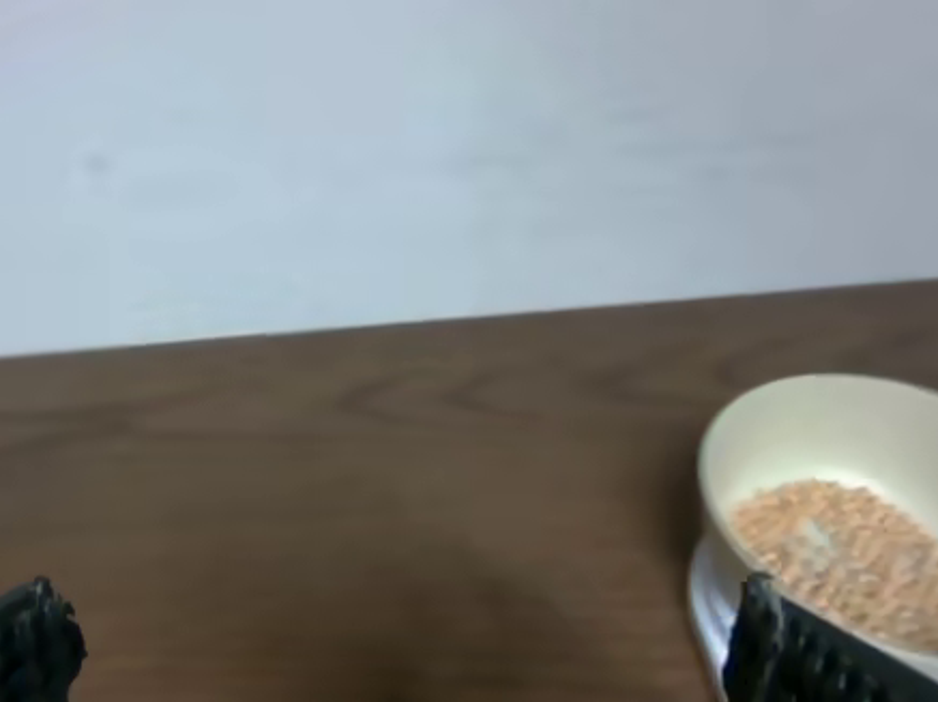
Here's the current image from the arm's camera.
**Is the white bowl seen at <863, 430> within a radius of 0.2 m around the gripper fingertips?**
nope

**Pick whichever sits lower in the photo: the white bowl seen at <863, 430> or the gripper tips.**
the gripper tips

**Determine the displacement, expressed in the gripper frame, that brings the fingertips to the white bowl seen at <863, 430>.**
right by 0.254 m / down by 0.120 m / forward by 0.265 m

